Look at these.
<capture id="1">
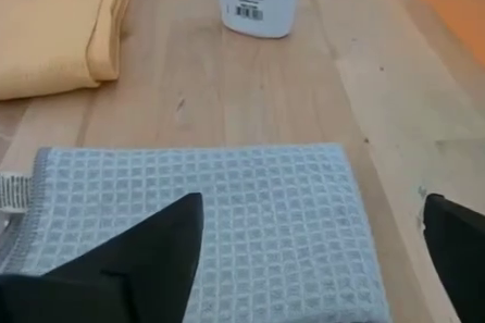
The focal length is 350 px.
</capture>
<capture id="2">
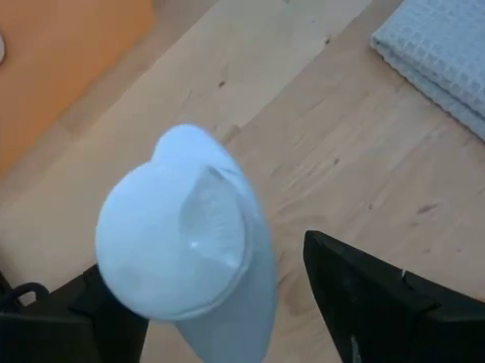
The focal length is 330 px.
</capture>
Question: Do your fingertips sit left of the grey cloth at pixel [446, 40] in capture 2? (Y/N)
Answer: Y

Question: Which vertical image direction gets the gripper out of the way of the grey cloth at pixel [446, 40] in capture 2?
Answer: down

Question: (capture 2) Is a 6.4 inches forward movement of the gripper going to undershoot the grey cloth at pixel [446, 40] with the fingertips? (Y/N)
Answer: N

